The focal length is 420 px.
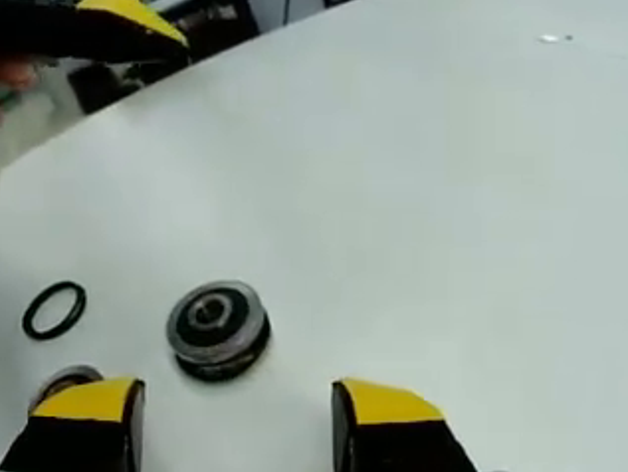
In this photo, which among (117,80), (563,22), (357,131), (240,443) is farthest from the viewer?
(117,80)

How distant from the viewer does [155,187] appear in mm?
305

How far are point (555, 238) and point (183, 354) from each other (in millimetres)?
173

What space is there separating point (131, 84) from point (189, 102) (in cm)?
372.9

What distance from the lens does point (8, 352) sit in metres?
0.189

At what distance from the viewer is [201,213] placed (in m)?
0.261

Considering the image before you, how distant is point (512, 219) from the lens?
196 mm

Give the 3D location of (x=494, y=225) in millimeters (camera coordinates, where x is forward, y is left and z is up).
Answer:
(196, -91, 3)

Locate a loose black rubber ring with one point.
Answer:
[52,310]

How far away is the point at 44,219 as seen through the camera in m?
0.308

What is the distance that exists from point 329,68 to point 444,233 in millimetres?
294

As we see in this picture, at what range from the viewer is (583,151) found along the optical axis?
0.720 feet

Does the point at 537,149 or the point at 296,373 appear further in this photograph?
the point at 537,149

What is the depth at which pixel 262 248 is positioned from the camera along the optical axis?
0.728 feet

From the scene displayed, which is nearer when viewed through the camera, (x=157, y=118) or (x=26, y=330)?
(x=26, y=330)

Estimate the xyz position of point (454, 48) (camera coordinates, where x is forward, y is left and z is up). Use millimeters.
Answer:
(398, -158, 191)

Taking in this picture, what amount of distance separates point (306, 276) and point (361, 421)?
11.6 cm

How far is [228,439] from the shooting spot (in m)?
0.140
